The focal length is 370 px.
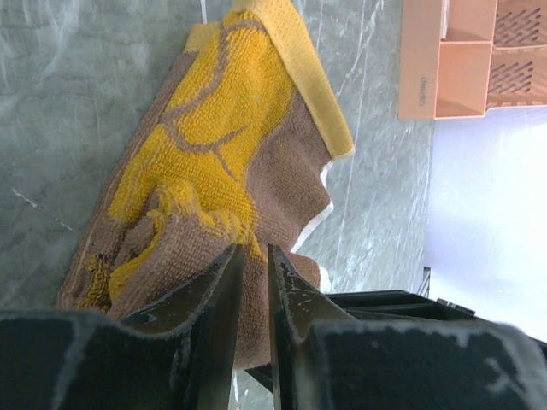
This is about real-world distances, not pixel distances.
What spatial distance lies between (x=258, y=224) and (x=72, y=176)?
0.273 ft

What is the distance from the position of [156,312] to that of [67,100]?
0.255ft

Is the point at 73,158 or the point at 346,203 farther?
the point at 346,203

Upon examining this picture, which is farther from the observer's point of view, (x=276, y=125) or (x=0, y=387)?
(x=276, y=125)

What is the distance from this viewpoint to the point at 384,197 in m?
0.433

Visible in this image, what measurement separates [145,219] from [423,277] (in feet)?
2.395

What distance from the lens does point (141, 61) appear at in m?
0.136

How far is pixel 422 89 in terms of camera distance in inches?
16.65

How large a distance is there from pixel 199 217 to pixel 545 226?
2.444 ft

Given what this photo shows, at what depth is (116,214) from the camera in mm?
123

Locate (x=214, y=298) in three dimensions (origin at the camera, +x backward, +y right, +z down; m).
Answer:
(-0.087, -0.014, 0.022)

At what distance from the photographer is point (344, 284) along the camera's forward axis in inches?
13.84

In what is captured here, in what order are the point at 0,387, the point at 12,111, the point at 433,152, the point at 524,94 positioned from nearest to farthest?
the point at 0,387
the point at 12,111
the point at 524,94
the point at 433,152

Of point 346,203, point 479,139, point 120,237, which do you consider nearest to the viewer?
point 120,237

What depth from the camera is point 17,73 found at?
102 millimetres

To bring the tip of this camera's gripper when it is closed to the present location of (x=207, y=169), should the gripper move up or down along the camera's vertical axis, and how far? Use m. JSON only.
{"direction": "up", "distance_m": 0.032}

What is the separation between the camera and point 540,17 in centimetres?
59.1

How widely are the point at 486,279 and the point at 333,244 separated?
1.912 ft

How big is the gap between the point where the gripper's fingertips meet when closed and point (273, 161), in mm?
54

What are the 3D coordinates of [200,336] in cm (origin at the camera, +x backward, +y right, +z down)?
(-6.5, -1.3, 2.3)

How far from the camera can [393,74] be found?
0.413 meters

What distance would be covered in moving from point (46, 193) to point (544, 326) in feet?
2.862

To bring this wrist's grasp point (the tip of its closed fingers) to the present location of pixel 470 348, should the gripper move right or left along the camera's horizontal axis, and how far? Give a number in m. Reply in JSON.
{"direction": "right", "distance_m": 0.026}

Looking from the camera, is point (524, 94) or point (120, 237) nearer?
point (120, 237)

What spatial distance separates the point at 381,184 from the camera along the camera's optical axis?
1.372ft

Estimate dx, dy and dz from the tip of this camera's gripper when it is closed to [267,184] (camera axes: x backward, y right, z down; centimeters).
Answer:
(-3.7, 0.5, -2.8)

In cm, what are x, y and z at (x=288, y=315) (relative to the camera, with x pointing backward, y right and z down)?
(-7.7, 0.3, 2.3)
